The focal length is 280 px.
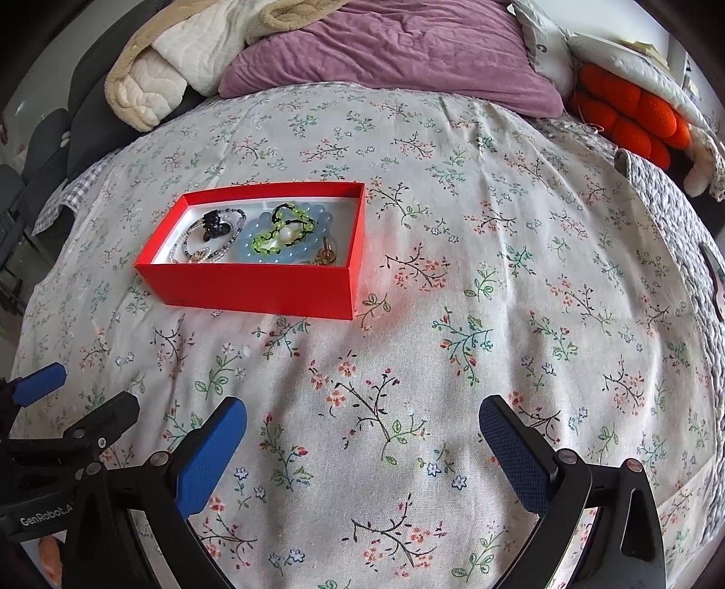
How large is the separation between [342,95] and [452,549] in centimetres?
56.2

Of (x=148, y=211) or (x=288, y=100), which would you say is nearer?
(x=148, y=211)

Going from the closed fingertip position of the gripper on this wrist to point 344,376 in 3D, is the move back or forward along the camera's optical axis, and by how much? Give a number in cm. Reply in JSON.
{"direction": "forward", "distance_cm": 4.5}

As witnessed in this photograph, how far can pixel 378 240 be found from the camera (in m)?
0.24

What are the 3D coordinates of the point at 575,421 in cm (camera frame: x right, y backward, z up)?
(15.1, -14.6, -7.3)

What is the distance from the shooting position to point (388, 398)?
0.555ft

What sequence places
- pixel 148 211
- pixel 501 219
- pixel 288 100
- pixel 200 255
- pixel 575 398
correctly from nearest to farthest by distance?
pixel 575 398 → pixel 200 255 → pixel 501 219 → pixel 148 211 → pixel 288 100

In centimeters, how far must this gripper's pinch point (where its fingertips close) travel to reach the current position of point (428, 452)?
6.2

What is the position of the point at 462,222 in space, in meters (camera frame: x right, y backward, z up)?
(0.096, -0.246, 0.093)

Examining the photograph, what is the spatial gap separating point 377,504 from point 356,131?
0.40 meters

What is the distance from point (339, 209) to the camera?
20.5cm

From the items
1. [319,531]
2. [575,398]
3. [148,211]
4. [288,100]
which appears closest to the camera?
[319,531]

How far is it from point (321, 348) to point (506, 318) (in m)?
0.14

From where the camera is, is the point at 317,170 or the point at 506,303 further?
the point at 317,170

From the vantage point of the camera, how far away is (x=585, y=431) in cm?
14.2

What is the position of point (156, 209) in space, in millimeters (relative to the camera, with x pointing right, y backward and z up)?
(-277, -276, 146)

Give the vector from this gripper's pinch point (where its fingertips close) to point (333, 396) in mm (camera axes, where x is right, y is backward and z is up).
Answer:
(-20, -40, -12)

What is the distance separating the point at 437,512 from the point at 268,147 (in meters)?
0.42

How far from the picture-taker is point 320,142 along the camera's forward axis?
0.31 m

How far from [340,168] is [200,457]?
0.31m

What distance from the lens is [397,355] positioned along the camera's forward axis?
0.18 metres

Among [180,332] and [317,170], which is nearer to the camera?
[180,332]

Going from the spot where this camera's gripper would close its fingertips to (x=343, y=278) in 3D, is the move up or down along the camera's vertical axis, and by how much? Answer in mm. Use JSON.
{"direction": "up", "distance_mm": 60}

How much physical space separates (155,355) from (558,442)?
31.1cm

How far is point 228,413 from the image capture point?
0.294 ft

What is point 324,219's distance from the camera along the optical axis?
198mm

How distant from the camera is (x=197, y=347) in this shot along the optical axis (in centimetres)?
18.9
